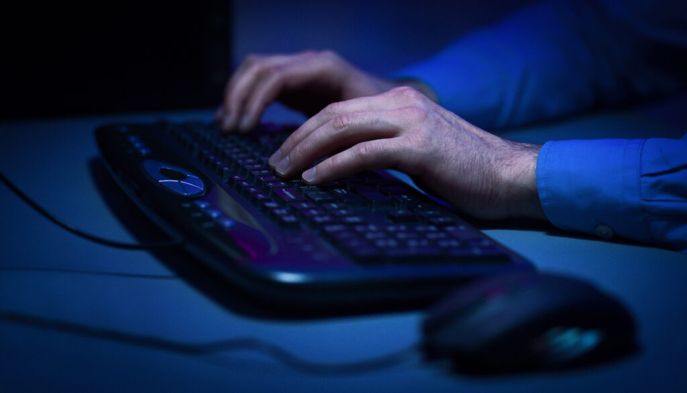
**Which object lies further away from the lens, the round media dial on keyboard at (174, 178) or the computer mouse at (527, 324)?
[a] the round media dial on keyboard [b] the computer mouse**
a

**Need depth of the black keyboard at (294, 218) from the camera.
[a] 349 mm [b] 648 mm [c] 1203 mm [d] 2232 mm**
b

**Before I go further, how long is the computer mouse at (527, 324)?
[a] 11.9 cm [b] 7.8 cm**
a

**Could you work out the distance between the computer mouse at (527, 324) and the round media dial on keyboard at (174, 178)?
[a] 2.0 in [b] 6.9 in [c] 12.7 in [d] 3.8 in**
c

